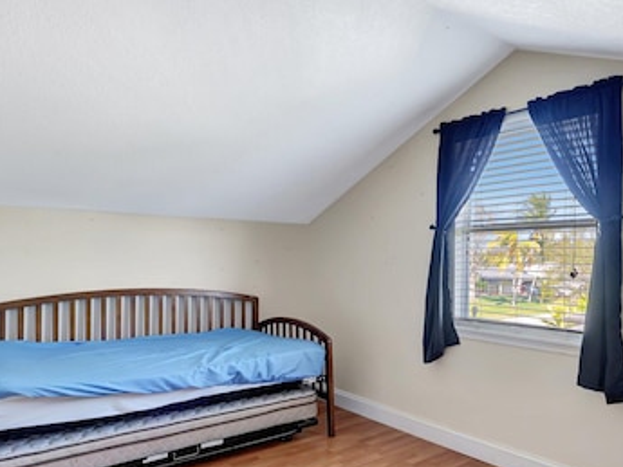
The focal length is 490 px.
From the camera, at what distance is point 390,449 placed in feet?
9.67

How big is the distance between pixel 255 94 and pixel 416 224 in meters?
1.37

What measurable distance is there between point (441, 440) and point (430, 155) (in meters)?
1.86

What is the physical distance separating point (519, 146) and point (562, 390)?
4.51 feet

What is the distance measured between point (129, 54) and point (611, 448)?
283cm

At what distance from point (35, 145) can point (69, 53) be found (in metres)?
0.72

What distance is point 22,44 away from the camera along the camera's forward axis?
2.09 m

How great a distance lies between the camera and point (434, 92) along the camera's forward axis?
2982 millimetres

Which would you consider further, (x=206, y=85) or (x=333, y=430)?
(x=333, y=430)

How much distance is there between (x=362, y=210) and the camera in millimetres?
3802

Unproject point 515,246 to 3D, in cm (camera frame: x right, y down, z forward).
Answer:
(120, 8, 275)

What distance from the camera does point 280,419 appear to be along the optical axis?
9.82 ft

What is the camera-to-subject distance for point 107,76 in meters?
2.34

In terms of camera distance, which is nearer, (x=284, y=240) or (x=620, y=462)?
(x=620, y=462)

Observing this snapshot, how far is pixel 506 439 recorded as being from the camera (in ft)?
8.66

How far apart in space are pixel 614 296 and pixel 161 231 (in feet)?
9.67

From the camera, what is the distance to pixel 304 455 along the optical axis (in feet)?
9.49

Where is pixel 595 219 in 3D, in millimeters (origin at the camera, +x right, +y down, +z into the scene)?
(1404, -70, 2297)

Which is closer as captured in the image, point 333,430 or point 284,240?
point 333,430

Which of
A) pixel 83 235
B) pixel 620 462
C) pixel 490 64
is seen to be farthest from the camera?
pixel 83 235

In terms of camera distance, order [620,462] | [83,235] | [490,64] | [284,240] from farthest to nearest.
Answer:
[284,240] → [83,235] → [490,64] → [620,462]

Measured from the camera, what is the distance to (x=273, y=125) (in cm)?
291

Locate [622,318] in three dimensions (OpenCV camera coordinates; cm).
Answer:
(148, 40, 216)
